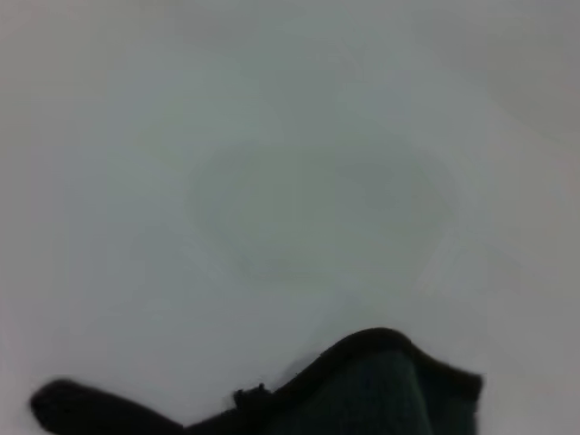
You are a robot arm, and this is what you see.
From this vantage point, how far off is the surface at (374, 215)? Use cm. -> 27.4
What is the distance between the camera and the surface at (226, 207)? Use cm. -> 25.8
How far from the camera would you say the surface at (531, 240) is? Use cm. -> 28.7
Out of the surface at (213, 327) and the surface at (315, 8), which is closer in? -> surface at (213, 327)
What's the range from the camera to the surface at (74, 191)? Use cm. -> 24.5
Please report the distance between the lens and the surface at (542, 417). Use cm. -> 24.6
